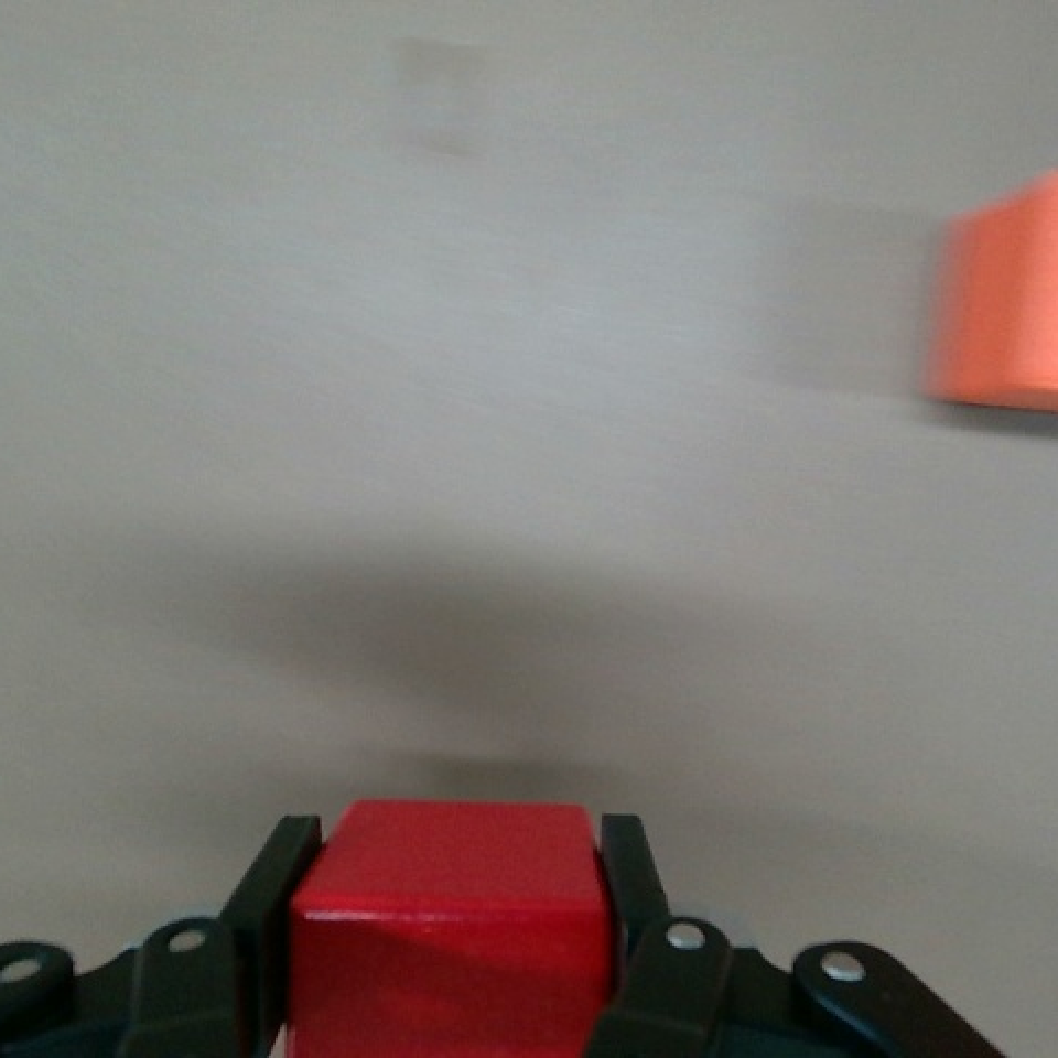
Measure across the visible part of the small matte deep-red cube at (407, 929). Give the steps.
True size ≈ 4.7 cm
Endpoints: (289, 929), (613, 929)
Size in the image = 613 - 289 = 324 px
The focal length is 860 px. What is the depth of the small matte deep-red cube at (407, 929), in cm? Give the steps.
Distance from the camera = focal length * true size / size in the image = 860 * 4.7 / 324 = 12.5 cm
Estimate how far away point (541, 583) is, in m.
0.23
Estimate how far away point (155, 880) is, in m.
0.24
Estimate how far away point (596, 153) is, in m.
0.22
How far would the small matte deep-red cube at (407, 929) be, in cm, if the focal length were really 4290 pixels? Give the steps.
Distance from the camera = focal length * true size / size in the image = 4290 * 4.7 / 324 = 62.2 cm
